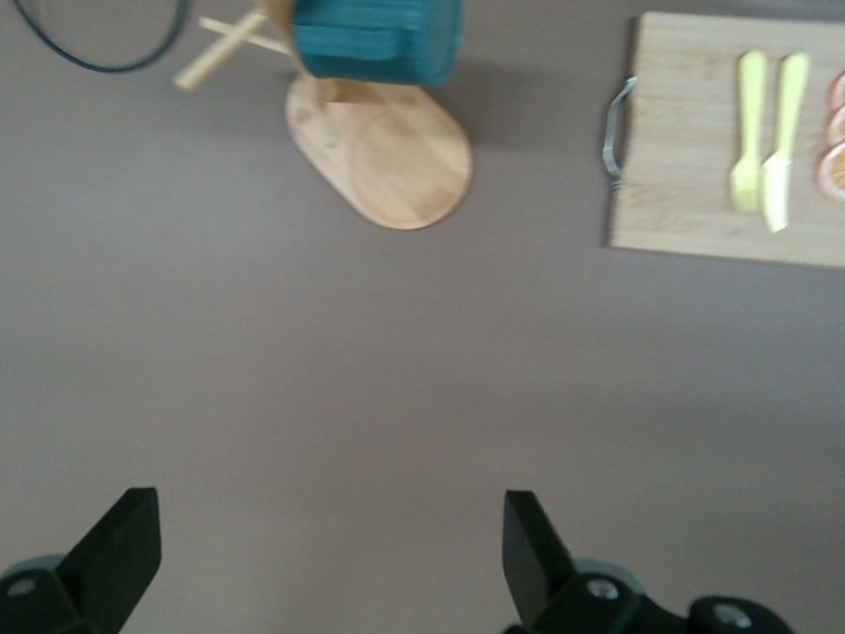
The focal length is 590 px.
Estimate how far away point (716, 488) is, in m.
0.639
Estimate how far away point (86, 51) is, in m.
0.652
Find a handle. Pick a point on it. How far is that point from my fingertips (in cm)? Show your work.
Where the fingertips would meet: pixel (331, 525), depth: about 16.4 cm
Handle: pixel (752, 64), depth: about 57.8 cm
Ahead = object depth - fingertip depth = 57.8 - 16.4 = 41.4 cm
Right of the fingertips: about 39.5 cm
Down from the fingertips: about -30.3 cm
Straight-line distance = sqrt(ahead^2 + right^2 + down^2) = sqrt(41.4^2 + 39.5^2 + (-30.3)^2) = 64.7 cm
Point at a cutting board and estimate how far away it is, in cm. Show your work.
Position in the image: (672, 204)
Edges: (726, 256), (747, 19)
Span in pixels = sqrt((747 - 726)^2 + (256 - 19)^2) = 238 px
Actual span: about 23.7 cm
Distance = focal length * actual span / span in pixels = 590 * 23.7 / 238 = 58.8 cm
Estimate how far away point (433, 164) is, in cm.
62.3
